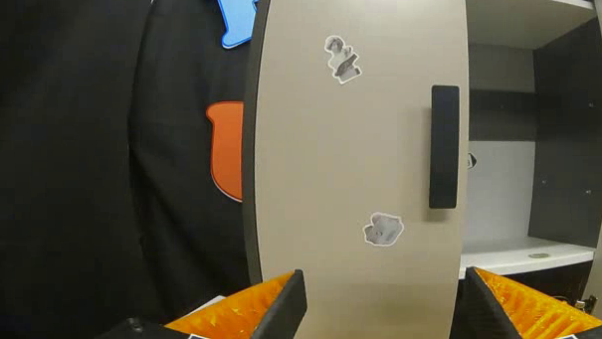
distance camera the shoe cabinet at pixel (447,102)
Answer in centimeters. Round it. 28 cm
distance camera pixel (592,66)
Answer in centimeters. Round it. 32 cm
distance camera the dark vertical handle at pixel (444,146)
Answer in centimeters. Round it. 29 cm
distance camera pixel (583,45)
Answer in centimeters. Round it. 33 cm
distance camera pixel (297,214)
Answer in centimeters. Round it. 37 cm
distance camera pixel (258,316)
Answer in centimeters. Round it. 11 cm
